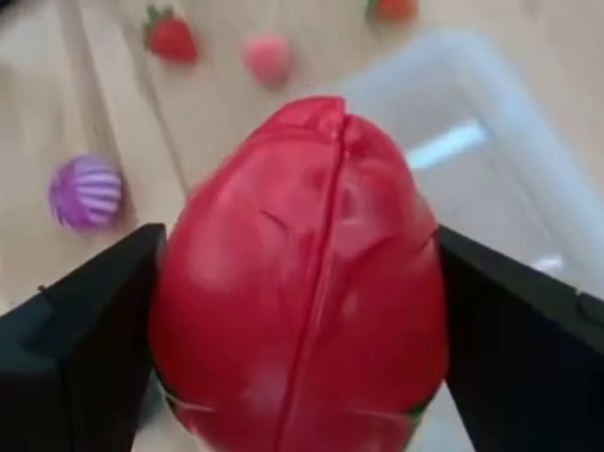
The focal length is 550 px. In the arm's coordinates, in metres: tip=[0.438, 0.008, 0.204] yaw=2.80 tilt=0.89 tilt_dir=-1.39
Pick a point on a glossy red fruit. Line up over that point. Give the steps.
Glossy red fruit: pixel (302, 279)
Spot straight below the gripper: (286, 243)
Gap right in the image ~ 0.018 m
Gap up in the image ~ -0.013 m
Image right, in the arm's axes = (cos(yaw), sin(yaw)) = (cos(2.80), sin(2.80)) = (-0.942, 0.335)
Image up, in the arm's axes = (-sin(yaw), cos(yaw)) = (-0.335, -0.942)
Move = gap right * image right + gap up * image up = 0.018 * (-0.942, 0.335) + (-0.013) * (-0.335, -0.942) = (-0.013, 0.018) m
Target = tip + move = (0.438, 0.008) + (-0.013, 0.018) = (0.425, 0.026) m
Length of the move = sqrt((-0.013)**2 + 0.018**2) = 0.022 m
Already lined up (within 0.02 m)? 0.022 >= 0.02, so no
